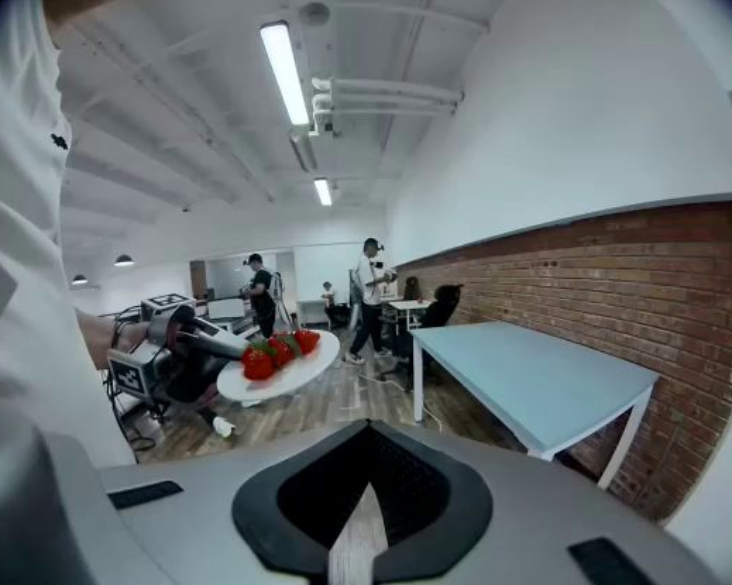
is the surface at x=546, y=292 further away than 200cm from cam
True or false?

false

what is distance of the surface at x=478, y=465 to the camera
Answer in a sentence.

The image puts the surface at x=478, y=465 at a depth of 5.7cm.

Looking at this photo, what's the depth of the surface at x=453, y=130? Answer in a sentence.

Along the camera's viewing axis, the surface at x=453, y=130 is 177.6cm out.

